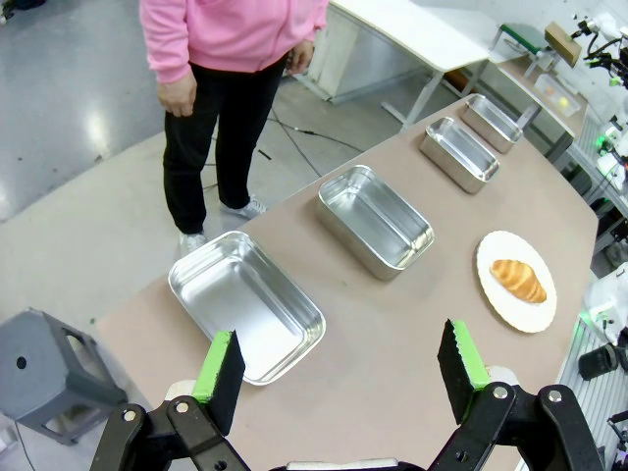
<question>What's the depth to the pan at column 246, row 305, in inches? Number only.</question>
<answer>18.4</answer>
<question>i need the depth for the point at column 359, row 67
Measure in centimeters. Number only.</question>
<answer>213.8</answer>
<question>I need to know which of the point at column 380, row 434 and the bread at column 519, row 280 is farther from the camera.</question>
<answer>bread at column 519, row 280</answer>
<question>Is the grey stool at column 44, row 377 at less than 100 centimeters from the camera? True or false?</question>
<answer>true</answer>
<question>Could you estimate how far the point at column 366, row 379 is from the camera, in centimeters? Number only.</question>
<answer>46.0</answer>
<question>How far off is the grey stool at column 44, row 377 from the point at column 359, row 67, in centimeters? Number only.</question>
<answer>230.5</answer>
